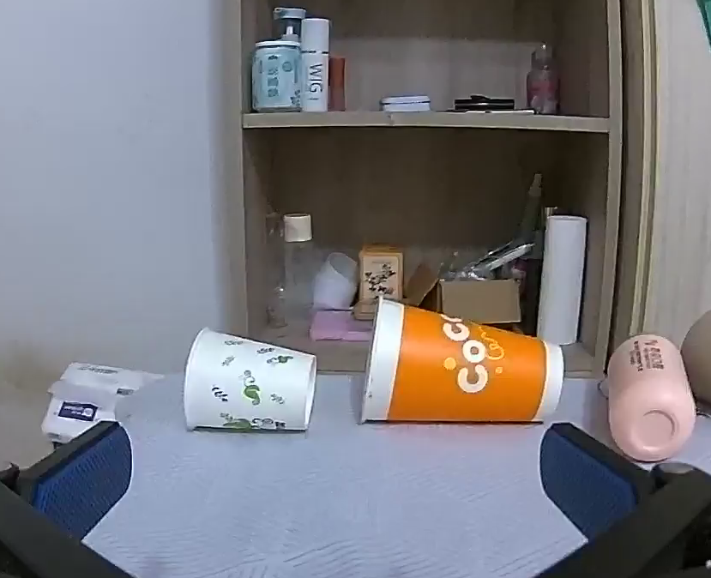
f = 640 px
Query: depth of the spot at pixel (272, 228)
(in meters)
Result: 0.912 meters
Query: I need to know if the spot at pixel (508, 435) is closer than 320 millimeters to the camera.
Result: No
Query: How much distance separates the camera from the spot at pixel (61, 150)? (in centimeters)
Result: 110.5 centimeters
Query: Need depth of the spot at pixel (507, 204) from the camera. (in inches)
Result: 40.5 inches
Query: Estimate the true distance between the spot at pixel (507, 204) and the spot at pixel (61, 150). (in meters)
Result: 0.820 meters
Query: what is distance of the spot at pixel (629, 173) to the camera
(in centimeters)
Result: 73.9 centimeters
